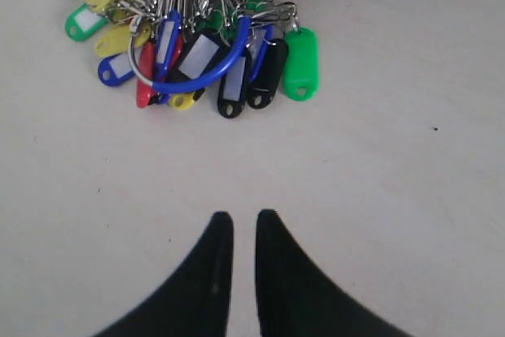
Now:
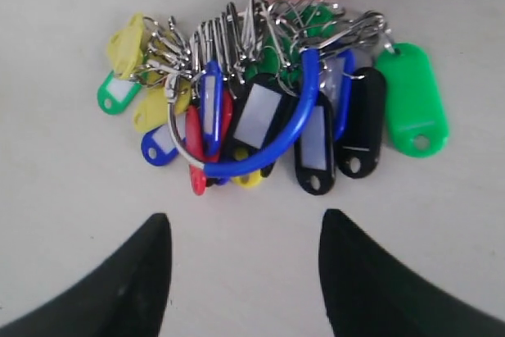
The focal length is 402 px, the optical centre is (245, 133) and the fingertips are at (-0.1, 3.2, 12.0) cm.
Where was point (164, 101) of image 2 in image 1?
[127, 34]
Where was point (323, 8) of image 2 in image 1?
out of view
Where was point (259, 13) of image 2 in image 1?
out of view
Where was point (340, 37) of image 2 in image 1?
[267, 14]
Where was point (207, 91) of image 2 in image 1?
[165, 32]
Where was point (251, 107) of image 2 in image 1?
[196, 50]
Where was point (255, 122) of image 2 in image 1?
[196, 61]
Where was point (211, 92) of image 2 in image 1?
[169, 32]
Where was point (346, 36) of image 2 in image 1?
[271, 15]
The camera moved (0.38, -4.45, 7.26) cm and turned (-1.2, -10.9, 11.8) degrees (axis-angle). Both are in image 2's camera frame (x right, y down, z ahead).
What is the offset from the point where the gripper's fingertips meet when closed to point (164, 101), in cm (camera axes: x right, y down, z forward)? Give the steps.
Same point in image 1: (127, 34)
Lens distortion: small
Without the rotation = (127, 34) rotated by (1.2, 10.9, -11.8) degrees = (188, 47)
Shift in y = 47 - 101 = -54 px
Pixels from centre = 47 - 133 = -86 px
Depth = (focal length * move down - pixels from centre * move ahead) / shift = (402 * (-4.45) - (-86) * 7.26) / (-54) = (-1788.9 - (-624.36)) / (-54) = -1164.54 / (-54) = 21.6 cm
Right of the camera = (x - centre x) * depth / focal length = (164 - 245) * 21.6 / 402 = -4.4 cm
Down from the camera = (y - centre y) * depth / focal length = (101 - 133) * 21.6 / 402 = -1.7 cm
From the fingertips = (right, down, depth) - fingertips = (-4.4, -1.7, 21.6) - (-0.1, 3.2, 12.0) = (-4.3, -4.9, 9.6) cm
Between the fingers? no
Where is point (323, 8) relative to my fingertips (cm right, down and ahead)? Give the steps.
Same point in image 1: out of view, so can't triangulate
Depth: about 18.5 cm
Right of the camera = (x - centre x) * depth / focal length = (323 - 245) * 18.5 / 402 = 3.6 cm
Down from the camera = (y - centre y) * depth / focal length = (8 - 133) * 18.5 / 402 = -5.8 cm
From the fingertips = (right, down, depth) - fingertips = (3.6, -5.8, 18.5) - (-0.1, 3.2, 12.0) = (3.7, -9.0, 6.5) cm
Between the fingers? no
